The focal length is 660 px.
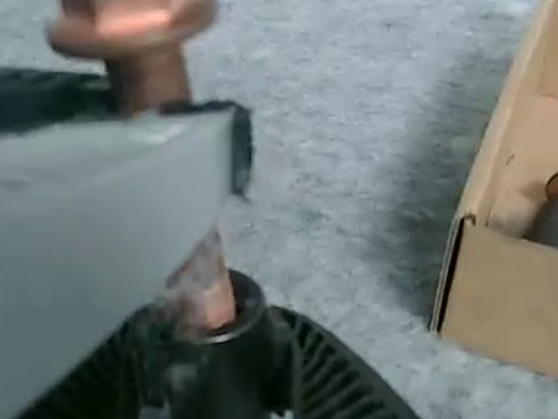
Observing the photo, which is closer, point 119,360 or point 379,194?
point 119,360

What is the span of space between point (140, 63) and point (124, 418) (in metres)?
0.051

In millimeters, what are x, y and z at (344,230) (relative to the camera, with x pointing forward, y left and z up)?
(239, -24, -7)

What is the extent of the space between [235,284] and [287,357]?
0.015 meters

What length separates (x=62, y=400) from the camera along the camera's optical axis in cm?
9.4

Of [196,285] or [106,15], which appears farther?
[196,285]

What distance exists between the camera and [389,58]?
13.35 inches

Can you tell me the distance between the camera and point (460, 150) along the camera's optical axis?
27.7 cm

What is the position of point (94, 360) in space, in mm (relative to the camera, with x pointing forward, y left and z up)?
(103, 29, -24)

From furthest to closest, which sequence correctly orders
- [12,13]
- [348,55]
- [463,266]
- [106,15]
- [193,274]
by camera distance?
[12,13], [348,55], [463,266], [193,274], [106,15]

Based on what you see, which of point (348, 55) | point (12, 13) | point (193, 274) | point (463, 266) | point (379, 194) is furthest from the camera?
point (12, 13)

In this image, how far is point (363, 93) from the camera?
312mm

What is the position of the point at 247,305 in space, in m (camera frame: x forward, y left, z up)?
(0.111, 0.005, -0.016)

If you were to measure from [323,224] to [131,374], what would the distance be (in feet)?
0.476

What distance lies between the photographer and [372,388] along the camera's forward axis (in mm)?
102

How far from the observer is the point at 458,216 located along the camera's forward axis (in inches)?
6.73

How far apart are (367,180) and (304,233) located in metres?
0.040

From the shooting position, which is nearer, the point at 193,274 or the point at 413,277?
the point at 193,274

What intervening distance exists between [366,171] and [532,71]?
7.3 cm

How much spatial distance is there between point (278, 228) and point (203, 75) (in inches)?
4.73

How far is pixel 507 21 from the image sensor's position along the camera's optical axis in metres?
0.367

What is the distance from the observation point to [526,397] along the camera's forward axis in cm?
18.8

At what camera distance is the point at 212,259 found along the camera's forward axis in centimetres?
10.1
